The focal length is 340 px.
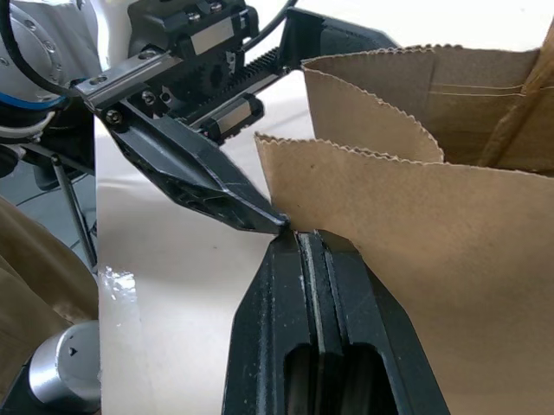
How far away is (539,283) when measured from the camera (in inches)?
3.28

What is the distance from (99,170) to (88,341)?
165 millimetres

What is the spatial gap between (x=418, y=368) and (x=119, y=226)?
0.257 m

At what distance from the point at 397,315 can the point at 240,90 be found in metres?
0.131

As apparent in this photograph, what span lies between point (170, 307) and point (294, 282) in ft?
0.549

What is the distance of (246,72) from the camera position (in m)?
0.164

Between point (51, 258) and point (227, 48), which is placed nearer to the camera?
point (227, 48)

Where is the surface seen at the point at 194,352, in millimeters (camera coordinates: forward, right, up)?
(191, -44, -82)

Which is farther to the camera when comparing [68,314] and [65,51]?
[68,314]

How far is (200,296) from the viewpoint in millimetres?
213

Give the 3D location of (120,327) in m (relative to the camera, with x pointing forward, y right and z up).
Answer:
(0.210, -0.094, -0.075)

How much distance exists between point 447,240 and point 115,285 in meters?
0.215

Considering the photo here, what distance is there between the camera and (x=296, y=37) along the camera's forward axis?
15.5 centimetres

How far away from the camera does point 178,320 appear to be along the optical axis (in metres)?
0.205

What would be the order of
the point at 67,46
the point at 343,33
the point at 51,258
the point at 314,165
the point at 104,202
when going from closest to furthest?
the point at 314,165 → the point at 343,33 → the point at 67,46 → the point at 104,202 → the point at 51,258

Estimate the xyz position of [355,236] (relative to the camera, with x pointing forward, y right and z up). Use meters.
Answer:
(0.089, 0.022, -0.008)

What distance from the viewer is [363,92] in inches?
3.98

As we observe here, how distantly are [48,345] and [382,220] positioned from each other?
0.354 metres

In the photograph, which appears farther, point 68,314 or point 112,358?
point 68,314

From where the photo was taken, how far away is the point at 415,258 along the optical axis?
0.089 metres

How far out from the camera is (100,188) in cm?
30.5

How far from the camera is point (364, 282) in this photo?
0.068 m

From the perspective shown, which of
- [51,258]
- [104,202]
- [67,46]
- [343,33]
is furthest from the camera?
[51,258]
